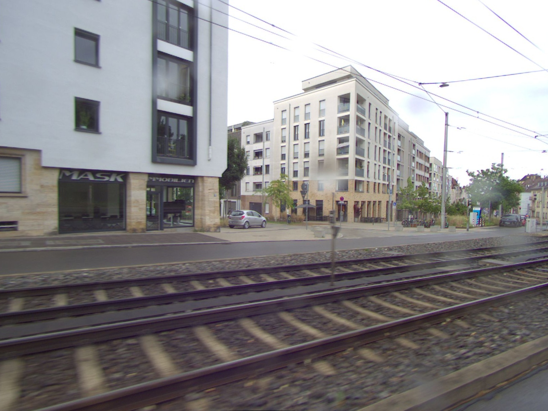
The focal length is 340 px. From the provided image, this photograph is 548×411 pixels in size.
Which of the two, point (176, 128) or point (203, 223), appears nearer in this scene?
point (176, 128)

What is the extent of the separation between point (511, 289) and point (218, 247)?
9479mm

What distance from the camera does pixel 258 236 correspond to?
17512mm

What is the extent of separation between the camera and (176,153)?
19.6m

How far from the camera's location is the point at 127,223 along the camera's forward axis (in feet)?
58.3

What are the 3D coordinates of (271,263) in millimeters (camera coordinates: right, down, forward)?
(-83, 1625, 9854)

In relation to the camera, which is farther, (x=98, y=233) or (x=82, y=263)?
(x=98, y=233)

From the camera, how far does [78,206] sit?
2280cm

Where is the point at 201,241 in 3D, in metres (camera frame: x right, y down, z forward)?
(-3.25, 1.56, 14.90)

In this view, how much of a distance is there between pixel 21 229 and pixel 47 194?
1.80m

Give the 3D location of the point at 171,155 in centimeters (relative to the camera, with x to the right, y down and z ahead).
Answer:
(-589, -277, 1918)

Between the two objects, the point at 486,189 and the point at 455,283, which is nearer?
the point at 455,283

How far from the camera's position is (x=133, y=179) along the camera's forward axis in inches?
700

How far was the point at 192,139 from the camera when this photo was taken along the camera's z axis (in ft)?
65.7

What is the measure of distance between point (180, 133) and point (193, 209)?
5.68 m

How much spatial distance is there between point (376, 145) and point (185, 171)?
43650 mm

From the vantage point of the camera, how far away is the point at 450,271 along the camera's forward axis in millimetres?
7880

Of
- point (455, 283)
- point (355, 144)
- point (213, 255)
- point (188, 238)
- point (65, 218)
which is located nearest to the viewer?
point (455, 283)

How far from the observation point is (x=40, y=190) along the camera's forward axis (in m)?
14.8

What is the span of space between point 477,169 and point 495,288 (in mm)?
52979

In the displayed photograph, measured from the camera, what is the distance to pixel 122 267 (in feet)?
27.2

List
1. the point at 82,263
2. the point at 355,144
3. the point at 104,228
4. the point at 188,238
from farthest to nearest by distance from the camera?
1. the point at 355,144
2. the point at 104,228
3. the point at 188,238
4. the point at 82,263

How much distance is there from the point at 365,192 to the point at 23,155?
45533mm
